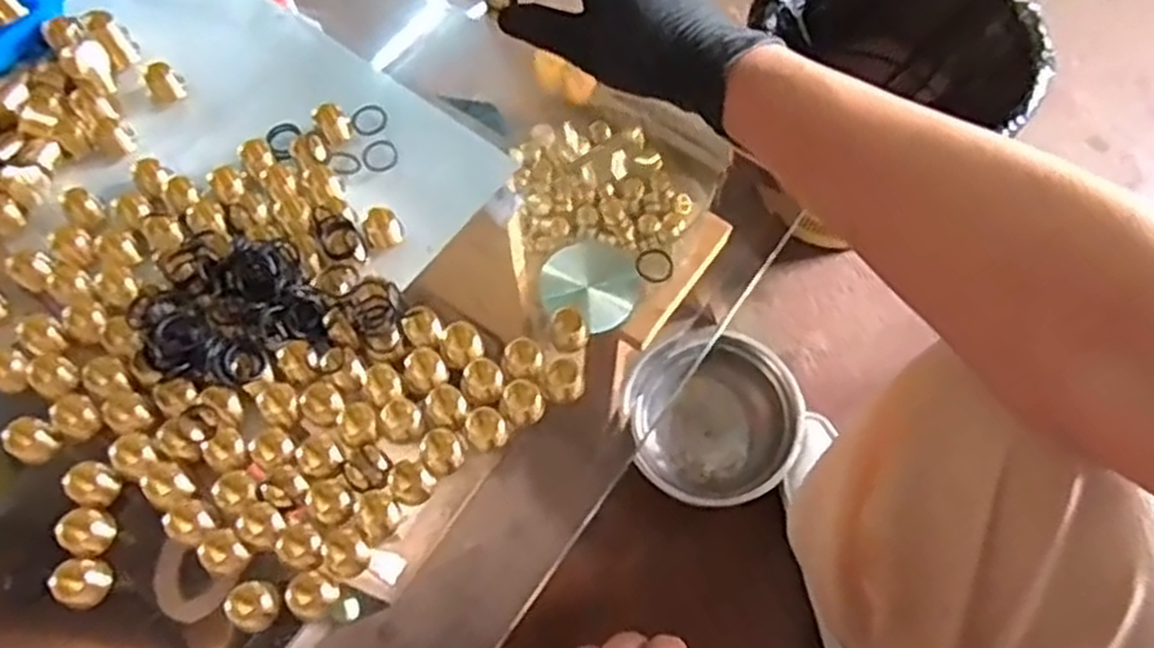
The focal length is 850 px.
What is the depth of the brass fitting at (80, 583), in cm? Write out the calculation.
Edges: (46, 583), (113, 583)
True span ≈ 3.0 cm
Span in the image = 113 - 46 = 67 px
Distance = focal length × true span / span in the image = 850 × 3.0 / 67 = 38.1 cm
